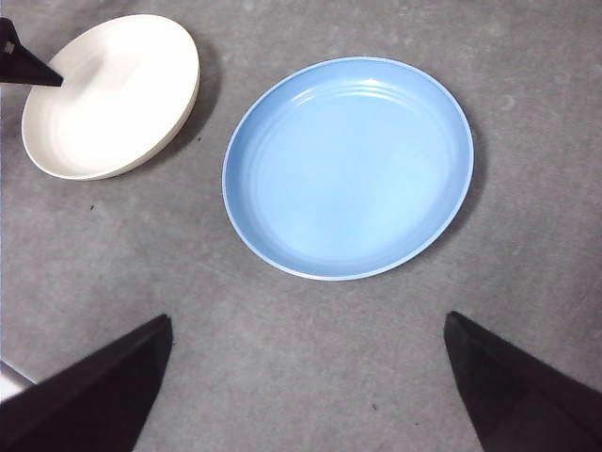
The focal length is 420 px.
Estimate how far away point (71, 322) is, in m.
0.367
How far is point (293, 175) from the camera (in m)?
0.363
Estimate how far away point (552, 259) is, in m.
0.296
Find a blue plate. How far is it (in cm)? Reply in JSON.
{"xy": [348, 169], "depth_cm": 35.5}
